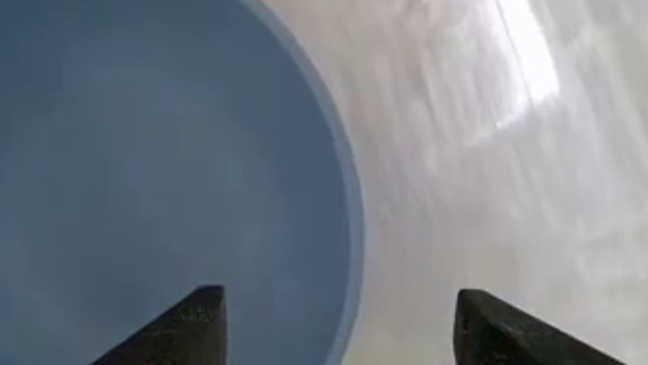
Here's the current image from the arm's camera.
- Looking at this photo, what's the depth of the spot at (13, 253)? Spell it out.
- Twenty centimetres.
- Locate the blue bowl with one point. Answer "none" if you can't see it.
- (29, 181)
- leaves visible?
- No.
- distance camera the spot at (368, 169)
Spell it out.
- Twenty-two centimetres.
